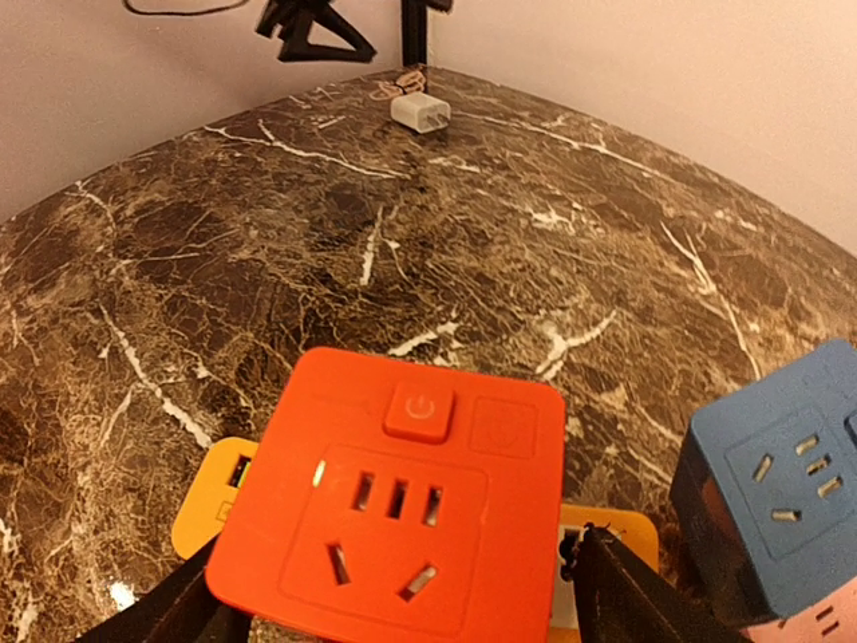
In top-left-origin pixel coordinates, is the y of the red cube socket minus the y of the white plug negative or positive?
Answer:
positive
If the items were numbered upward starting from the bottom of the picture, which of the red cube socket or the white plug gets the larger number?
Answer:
the white plug
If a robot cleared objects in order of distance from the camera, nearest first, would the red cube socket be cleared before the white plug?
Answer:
yes
